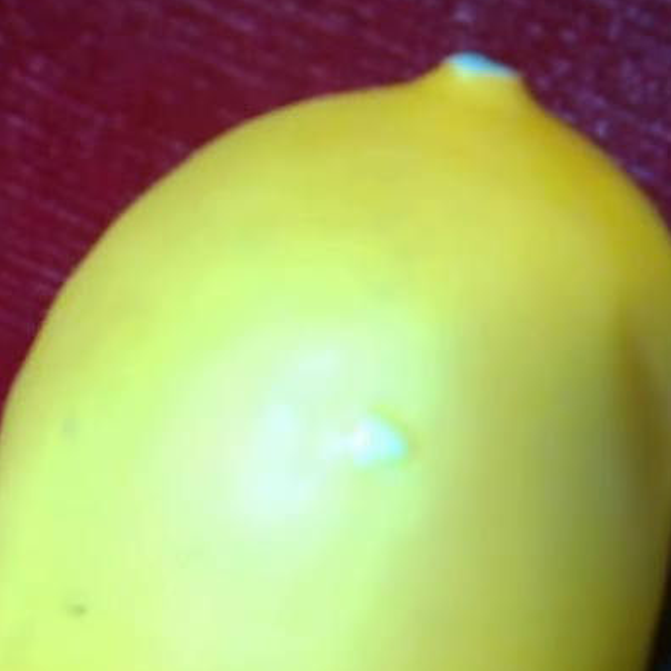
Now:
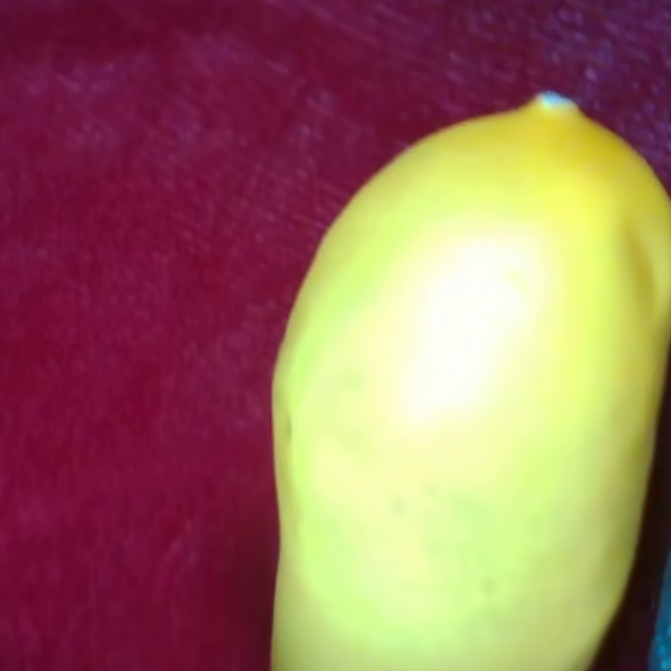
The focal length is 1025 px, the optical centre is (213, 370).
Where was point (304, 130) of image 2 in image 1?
[12, 121]
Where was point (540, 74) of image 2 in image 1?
[381, 16]
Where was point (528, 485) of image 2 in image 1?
out of view
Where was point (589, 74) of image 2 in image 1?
[461, 13]
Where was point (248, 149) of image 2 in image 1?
out of view
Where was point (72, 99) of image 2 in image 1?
out of view
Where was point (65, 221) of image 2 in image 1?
out of view
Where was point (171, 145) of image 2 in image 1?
out of view
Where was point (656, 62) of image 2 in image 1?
out of view
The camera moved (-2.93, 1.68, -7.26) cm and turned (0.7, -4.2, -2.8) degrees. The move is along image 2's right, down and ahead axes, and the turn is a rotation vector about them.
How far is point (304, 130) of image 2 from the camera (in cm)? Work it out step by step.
Match in image 1: (12, 121)
Lens distortion: small
Without the rotation = (12, 121) rotated by (-0.7, 4.2, 2.8) degrees = (101, 129)
Parallax in x = 101 - 304 = -203 px
Pixels from centre = 101 - 213 = -112 px
Depth = (focal length * move right - pixels from centre * move ahead) / parallax = (1025 * (-2.93) - (-112) * (-7.26)) / (-203) = (-3003.25 - 813.12) / (-203) = -3816.37 / (-203) = 18.8 cm
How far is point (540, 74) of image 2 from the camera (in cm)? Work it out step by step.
Match in image 1: (381, 16)
Lens distortion: small
Without the rotation = (381, 16) rotated by (-0.7, 4.2, 2.8) degrees = (475, 35)
Parallax in x = 475 - 540 = -65 px
Pixels from centre = 475 - 213 = 262 px
Depth = (focal length * move right - pixels from centre * move ahead) / parallax = (1025 * (-2.93) - 262 * (-7.26)) / (-65) = (-3003.25 - (-1902.12)) / (-65) = -1101.13 / (-65) = 16.9 cm
